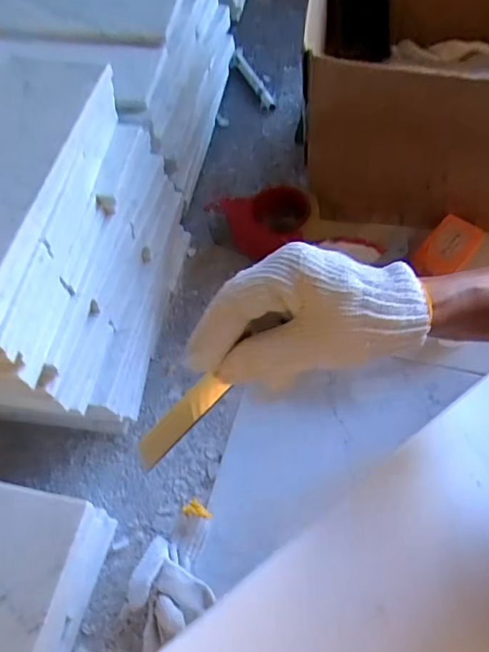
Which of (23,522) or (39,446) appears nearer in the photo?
(23,522)

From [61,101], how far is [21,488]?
0.356m

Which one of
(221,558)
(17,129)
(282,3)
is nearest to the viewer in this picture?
(221,558)

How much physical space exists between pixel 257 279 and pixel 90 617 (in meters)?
0.411

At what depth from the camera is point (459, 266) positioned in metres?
0.599

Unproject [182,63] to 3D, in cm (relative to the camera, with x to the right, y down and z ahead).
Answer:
(-6.7, -31.5, 71.5)

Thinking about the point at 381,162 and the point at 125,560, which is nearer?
the point at 125,560

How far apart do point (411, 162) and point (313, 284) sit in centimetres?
38.5

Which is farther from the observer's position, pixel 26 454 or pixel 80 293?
pixel 26 454

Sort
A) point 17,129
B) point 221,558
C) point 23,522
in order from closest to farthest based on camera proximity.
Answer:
point 23,522 < point 221,558 < point 17,129

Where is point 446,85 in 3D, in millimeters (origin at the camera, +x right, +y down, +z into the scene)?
(205, -226, 509)

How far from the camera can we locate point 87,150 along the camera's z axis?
1.714 ft

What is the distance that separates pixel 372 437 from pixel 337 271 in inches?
12.26

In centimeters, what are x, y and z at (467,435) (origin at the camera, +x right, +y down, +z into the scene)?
(22.6, 11.1, 43.3)

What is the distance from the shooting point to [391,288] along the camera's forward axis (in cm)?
27.0

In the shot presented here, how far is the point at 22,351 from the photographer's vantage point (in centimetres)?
42.2

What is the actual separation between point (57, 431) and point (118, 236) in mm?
241

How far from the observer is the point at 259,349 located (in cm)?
27.6

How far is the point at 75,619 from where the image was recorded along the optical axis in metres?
0.427

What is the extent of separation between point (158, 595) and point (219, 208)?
48.9cm

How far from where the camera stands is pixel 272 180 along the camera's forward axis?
0.777 meters

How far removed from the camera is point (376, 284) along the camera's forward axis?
0.270m

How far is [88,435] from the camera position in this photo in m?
0.577
